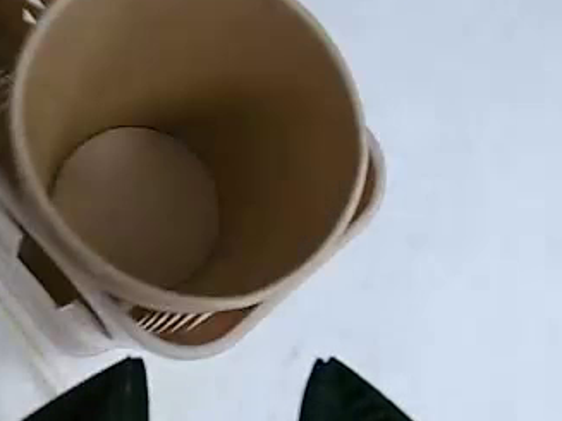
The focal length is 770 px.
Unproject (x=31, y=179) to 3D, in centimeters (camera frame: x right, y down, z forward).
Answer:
(-4.9, -0.6, 15.0)

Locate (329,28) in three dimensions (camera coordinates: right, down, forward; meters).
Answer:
(0.022, -0.085, 0.381)

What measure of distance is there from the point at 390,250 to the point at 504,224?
0.064m

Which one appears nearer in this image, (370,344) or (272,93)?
(272,93)

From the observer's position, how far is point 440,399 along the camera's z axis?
0.363 m

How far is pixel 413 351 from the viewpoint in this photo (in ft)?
1.190

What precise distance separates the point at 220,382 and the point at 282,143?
5.98 inches

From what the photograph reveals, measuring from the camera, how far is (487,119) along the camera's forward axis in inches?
15.88

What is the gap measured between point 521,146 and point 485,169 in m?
0.025

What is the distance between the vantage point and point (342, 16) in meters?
0.385

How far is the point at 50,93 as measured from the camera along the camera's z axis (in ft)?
0.596

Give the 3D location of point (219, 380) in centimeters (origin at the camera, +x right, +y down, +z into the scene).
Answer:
(-2.6, 7.3, 32.5)

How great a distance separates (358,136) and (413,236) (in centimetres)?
20.5

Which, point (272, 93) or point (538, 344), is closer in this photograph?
point (272, 93)

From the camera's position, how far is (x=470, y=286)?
38.1 centimetres

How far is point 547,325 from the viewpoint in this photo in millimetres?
392

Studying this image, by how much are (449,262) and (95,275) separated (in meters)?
0.250

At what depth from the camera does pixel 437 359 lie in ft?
1.202

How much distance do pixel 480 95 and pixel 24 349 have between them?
25.2cm

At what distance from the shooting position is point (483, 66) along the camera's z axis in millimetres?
409
